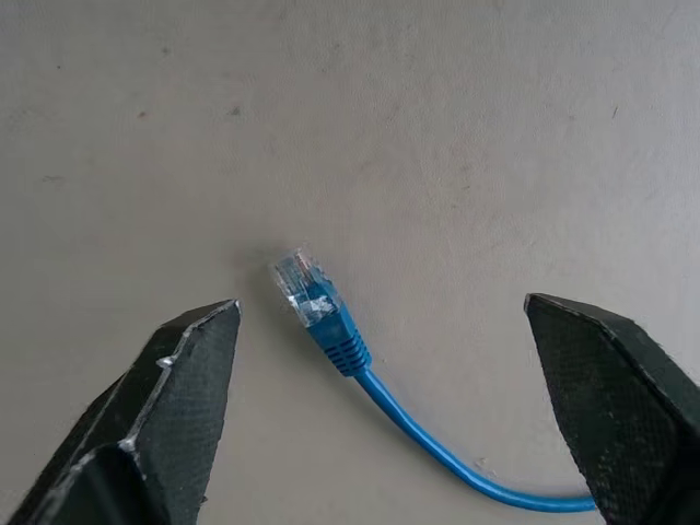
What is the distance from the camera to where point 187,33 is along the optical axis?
116 millimetres

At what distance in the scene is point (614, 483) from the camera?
70 millimetres

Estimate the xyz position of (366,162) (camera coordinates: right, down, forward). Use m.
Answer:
(0.007, -0.031, 0.133)

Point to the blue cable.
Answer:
(338, 334)

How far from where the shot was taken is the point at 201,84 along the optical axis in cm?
12.0

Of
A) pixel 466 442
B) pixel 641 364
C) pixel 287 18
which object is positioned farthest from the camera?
pixel 466 442

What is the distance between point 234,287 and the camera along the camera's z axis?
0.13 meters

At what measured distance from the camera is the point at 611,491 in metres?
0.07

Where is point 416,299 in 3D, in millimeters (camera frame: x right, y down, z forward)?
(24, 12, 145)

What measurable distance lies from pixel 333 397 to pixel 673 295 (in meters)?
0.14

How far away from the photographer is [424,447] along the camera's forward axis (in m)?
0.16

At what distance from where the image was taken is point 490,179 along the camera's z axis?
142 mm

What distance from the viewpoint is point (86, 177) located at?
0.12 metres

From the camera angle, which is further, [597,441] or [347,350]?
[347,350]

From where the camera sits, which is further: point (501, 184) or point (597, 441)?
point (501, 184)

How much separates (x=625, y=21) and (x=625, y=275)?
0.283ft

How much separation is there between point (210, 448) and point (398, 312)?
7.9cm

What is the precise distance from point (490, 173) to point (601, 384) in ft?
0.28
